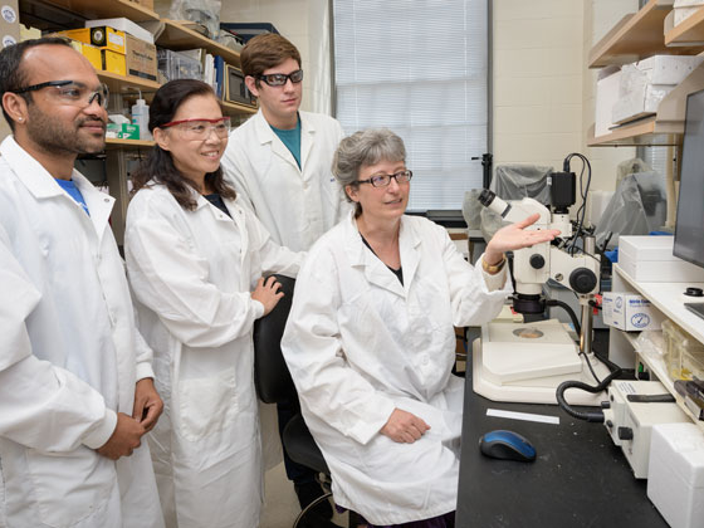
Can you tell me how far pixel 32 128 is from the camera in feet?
3.84

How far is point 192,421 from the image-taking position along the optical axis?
147 cm

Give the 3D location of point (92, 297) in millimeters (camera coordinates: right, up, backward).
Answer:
(-536, -69, -1176)

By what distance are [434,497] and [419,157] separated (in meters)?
3.55

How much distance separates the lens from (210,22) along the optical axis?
3.39 meters

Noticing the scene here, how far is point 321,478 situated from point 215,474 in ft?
1.52

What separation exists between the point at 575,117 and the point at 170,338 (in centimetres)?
352

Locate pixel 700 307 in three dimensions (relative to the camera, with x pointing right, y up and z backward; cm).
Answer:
(65, -8, -99)

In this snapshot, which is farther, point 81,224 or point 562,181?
point 562,181

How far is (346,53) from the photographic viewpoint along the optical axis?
4540 millimetres

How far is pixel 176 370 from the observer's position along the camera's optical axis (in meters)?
1.48

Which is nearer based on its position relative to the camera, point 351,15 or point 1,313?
point 1,313

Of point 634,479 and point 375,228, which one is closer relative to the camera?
point 634,479

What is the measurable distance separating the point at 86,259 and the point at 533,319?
147cm

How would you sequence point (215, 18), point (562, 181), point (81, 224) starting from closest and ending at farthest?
1. point (81, 224)
2. point (562, 181)
3. point (215, 18)

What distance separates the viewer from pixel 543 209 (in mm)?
1509

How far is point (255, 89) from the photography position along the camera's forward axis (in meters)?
1.97

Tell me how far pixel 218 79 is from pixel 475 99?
79.1 inches

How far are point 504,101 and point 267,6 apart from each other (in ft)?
6.32

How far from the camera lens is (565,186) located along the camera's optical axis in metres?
1.52

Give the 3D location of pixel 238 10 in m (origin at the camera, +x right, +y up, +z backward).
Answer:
(-0.87, 1.96, -4.32)

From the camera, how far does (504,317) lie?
5.90 feet

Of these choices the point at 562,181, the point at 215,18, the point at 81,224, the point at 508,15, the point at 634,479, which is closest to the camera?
the point at 634,479
